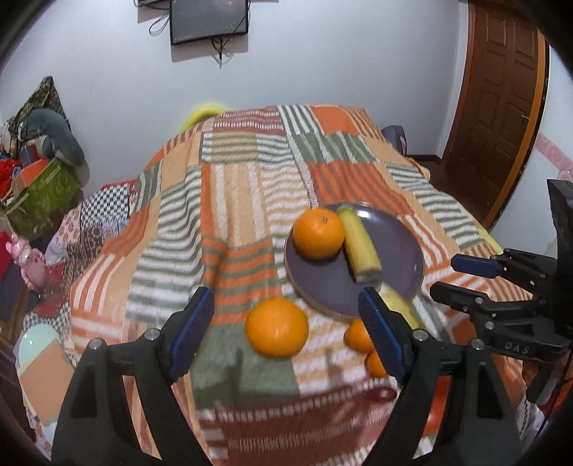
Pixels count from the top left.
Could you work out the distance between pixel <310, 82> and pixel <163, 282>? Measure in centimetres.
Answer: Approximately 131.9 cm.
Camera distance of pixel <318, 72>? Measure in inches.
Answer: Approximately 41.9 in.
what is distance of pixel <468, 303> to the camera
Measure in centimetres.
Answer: Approximately 11.4 cm.
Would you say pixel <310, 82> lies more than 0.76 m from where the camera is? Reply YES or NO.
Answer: YES.
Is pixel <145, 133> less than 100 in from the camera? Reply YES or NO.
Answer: YES.
